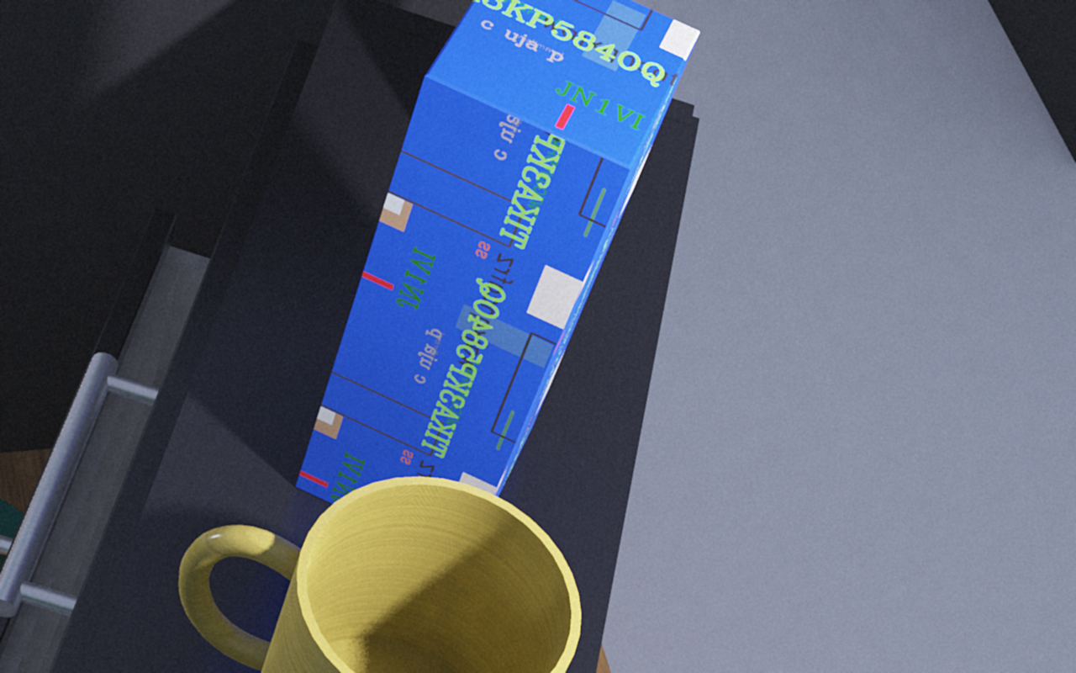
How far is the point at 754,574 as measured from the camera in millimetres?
2386

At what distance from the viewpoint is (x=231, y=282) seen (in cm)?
91.2

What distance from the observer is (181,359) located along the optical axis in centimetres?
90.0

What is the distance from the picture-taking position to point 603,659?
4.438 feet

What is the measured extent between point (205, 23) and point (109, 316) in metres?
0.154

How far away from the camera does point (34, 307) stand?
124.5 cm

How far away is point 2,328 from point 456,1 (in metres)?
0.310

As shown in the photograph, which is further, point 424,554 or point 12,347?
point 12,347

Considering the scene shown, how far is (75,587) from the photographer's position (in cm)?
111.0

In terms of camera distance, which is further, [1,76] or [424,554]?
[1,76]

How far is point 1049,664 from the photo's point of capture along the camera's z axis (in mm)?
2413

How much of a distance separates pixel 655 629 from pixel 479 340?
5.143ft

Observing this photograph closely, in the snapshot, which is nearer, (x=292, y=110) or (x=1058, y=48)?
(x=292, y=110)

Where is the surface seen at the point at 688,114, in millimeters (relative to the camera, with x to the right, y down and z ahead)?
(68, -101, 1052)

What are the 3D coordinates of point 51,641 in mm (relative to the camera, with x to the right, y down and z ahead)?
(-229, 143, 1087)

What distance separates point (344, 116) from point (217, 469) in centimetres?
20.4

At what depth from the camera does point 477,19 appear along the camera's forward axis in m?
0.726
